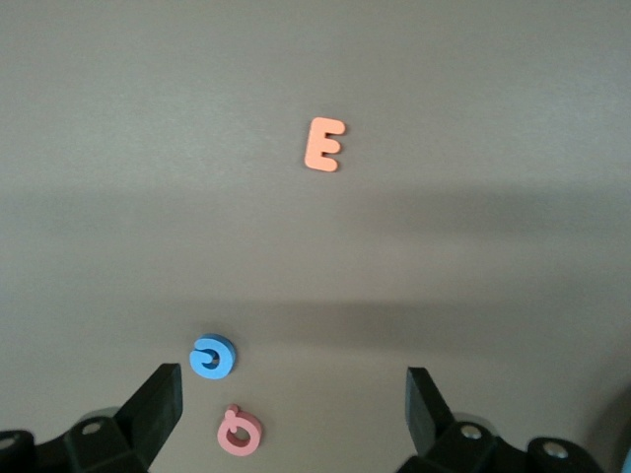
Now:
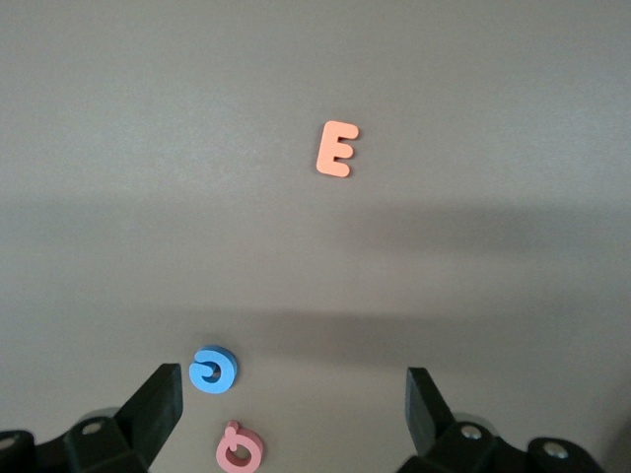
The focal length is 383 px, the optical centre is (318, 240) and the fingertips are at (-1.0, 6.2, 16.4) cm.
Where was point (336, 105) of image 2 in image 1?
[323, 102]
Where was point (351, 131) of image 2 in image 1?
[338, 127]
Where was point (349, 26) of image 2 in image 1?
[333, 24]
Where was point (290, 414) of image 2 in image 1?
[287, 397]
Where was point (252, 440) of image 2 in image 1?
[251, 423]
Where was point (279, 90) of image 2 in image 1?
[268, 88]
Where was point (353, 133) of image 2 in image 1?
[340, 129]
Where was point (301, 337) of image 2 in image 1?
[296, 324]
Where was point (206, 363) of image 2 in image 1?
[205, 350]
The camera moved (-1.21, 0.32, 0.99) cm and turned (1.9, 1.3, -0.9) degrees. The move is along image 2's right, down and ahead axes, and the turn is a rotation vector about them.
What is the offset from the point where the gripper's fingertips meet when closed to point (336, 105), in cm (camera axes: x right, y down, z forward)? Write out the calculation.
Same point in image 1: (323, 102)
Lens distortion: small
Without the rotation = (323, 102) rotated by (-1.9, -1.3, 0.9) degrees = (316, 116)
Disparity in x = 316 − 336 = -20 px
Pixels from centre = 316 − 318 = -2 px
Depth = (focal length × move right − pixels from centre × move ahead) / disparity = (383 × (-1.21) − (-2) × 0.99) / (-20) = (-463.43 − (-1.98)) / (-20) = -461.45 / (-20) = 23.1 cm
Right of the camera = (x − centre x) × depth / focal length = (336 − 318) × 23.1 / 383 = 1.1 cm
Down from the camera = (y − centre y) × depth / focal length = (105 − 240) × 23.1 / 383 = -8.1 cm
From the fingertips = (right, down, depth) − fingertips = (1.1, -8.1, 23.1) − (-1.0, 6.2, 16.4) = (2.1, -14.3, 6.7) cm
Between the fingers? no
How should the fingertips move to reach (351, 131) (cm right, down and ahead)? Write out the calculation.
Same point in image 1: (338, 127)
Lens distortion: small
Without the rotation = (338, 127) rotated by (-1.9, -1.3, 0.9) degrees = (331, 141)
Disparity in x = 331 − 351 = -20 px
Pixels from centre = 331 − 318 = 13 px
Depth = (focal length × move right − pixels from centre × move ahead) / disparity = (383 × (-1.21) − 13 × 0.99) / (-20) = (-463.43 − 12.87) / (-20) = -476.3 / (-20) = 23.8 cm
Right of the camera = (x − centre x) × depth / focal length = (351 − 318) × 23.8 / 383 = 2.1 cm
Down from the camera = (y − centre y) × depth / focal length = (131 − 240) × 23.8 / 383 = -6.8 cm
From the fingertips = (right, down, depth) − fingertips = (2.1, -6.8, 23.8) − (-1.0, 6.2, 16.4) = (3.1, -13.0, 7.4) cm
Between the fingers? no
